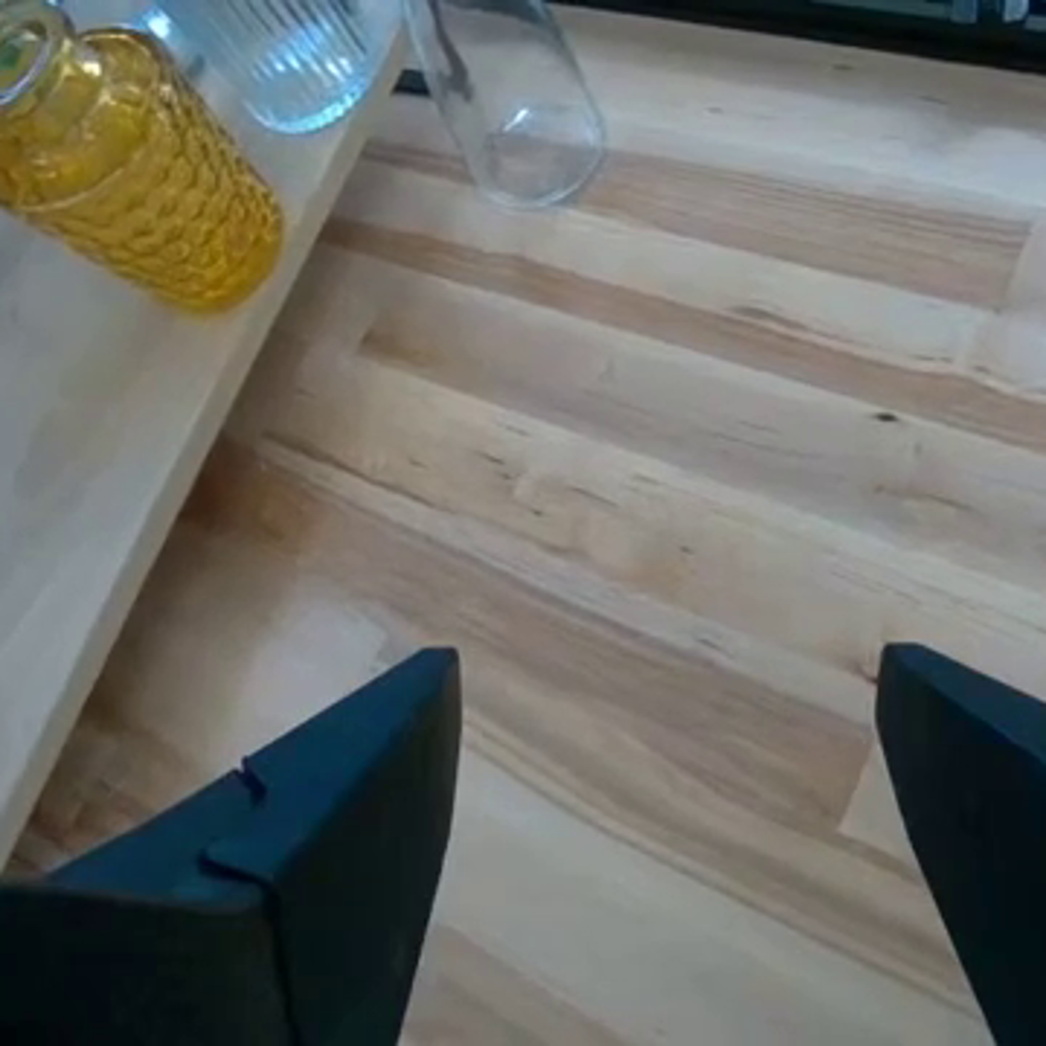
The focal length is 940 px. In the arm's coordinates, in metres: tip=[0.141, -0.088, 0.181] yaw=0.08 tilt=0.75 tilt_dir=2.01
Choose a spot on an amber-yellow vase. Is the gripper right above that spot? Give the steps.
Amber-yellow vase: pixel (114, 164)
Going straight down, the gripper lands at: (830, 790)
Error right in the picture ≈ -0.190 m
Error up in the picture ≈ 0.181 m
Picture right, in the arm's axes = (cos(yaw), sin(yaw)) = (cos(0.08), sin(0.08)) = (0.997, 0.080)
Picture up, in the arm's axes = (-sin(yaw), cos(yaw)) = (-0.080, 0.997)
Move = error right · picture right + error up · picture up = -0.190 · (0.997, 0.080) + 0.181 · (-0.080, 0.997) = (-0.204, 0.165) m
New position = tip + move = (0.141, -0.088) + (-0.204, 0.165) = (-0.063, 0.077) m
Distance to move = √((-0.204)² + 0.165²) = 0.262 m
Lined up (within 0.02 m)? 0.262 ≥ 0.02, so no
